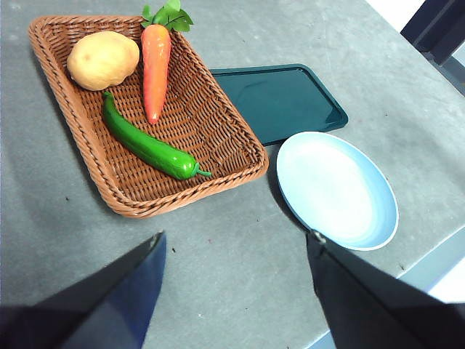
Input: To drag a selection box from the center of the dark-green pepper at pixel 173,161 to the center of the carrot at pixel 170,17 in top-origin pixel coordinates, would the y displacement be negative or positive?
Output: negative
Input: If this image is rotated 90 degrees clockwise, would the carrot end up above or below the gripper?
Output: above
